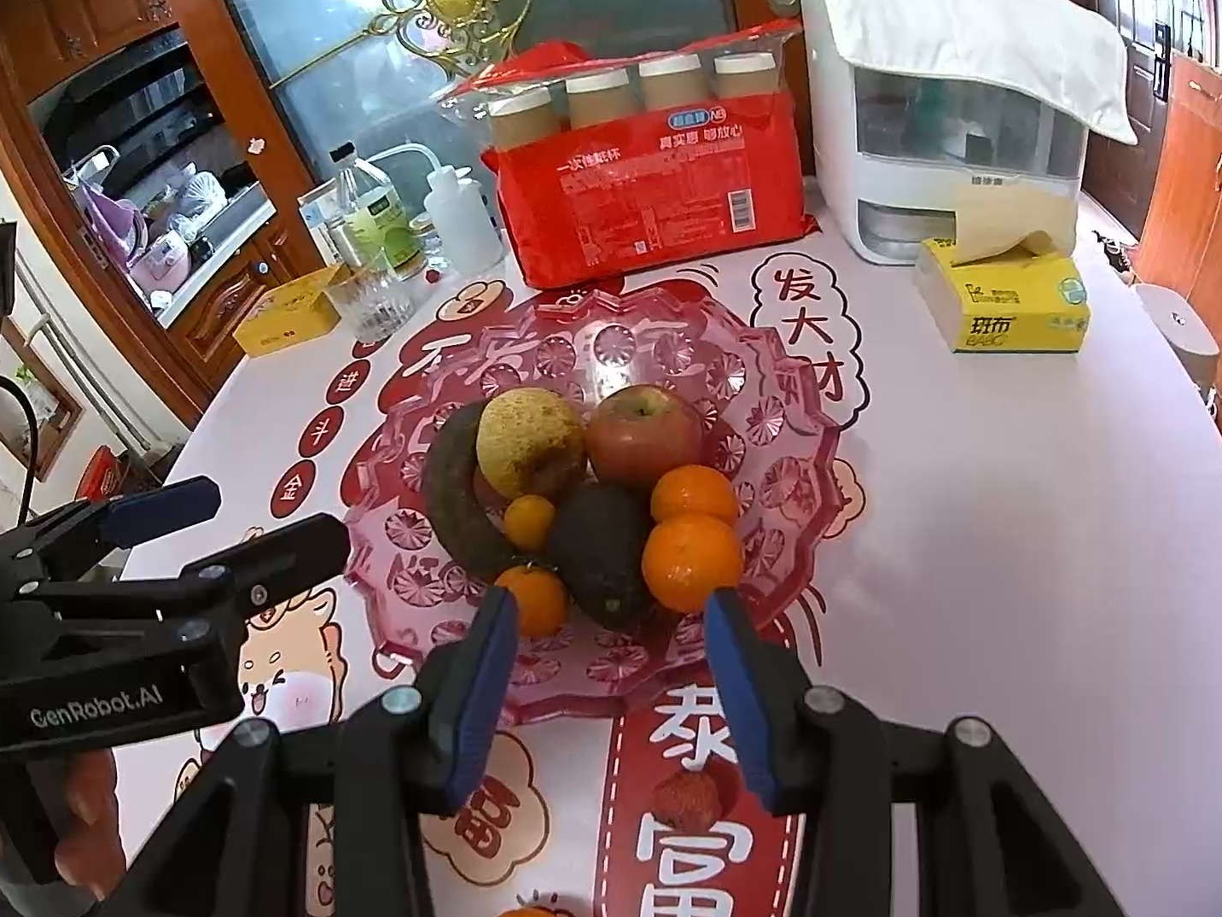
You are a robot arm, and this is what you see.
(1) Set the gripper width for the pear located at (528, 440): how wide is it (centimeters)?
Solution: approx. 6.3 centimeters
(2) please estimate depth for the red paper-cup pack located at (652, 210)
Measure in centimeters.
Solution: approx. 42.3 centimeters
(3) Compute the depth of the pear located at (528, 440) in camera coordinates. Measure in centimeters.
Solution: approx. 28.2 centimeters
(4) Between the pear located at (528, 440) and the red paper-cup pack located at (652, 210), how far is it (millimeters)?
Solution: approx. 267 millimeters
